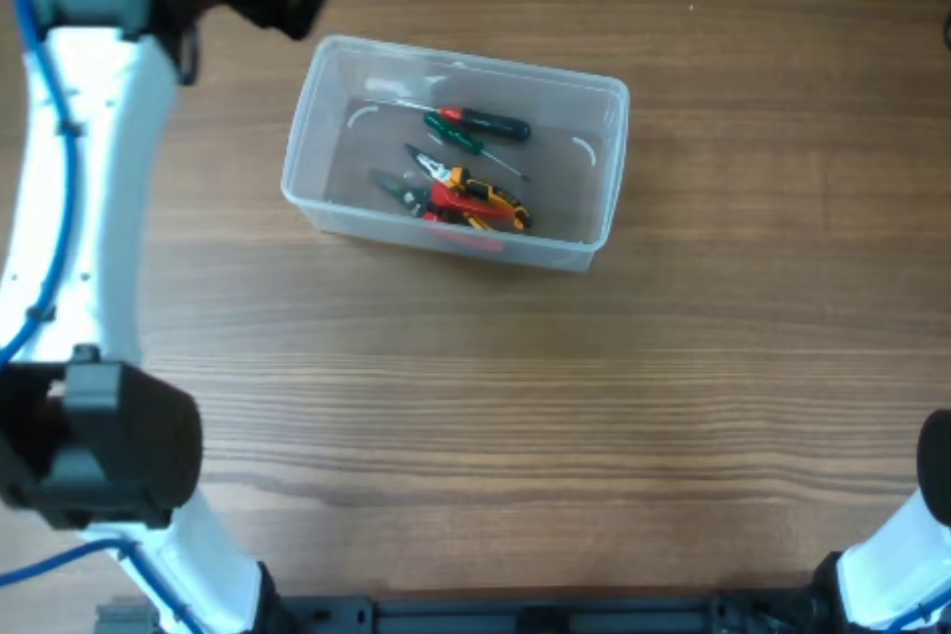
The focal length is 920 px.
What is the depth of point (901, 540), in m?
0.599
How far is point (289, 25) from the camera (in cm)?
68.5
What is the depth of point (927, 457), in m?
0.520
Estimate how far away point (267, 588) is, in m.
0.704
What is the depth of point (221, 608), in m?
0.631
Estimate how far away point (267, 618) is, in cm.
69.5
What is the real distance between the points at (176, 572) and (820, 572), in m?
0.483
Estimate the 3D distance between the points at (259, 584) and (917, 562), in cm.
46.0
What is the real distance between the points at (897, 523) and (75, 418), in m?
0.506
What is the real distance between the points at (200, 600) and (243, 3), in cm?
41.7
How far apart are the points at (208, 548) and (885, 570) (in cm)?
45.2
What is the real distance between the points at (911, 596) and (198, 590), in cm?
47.0
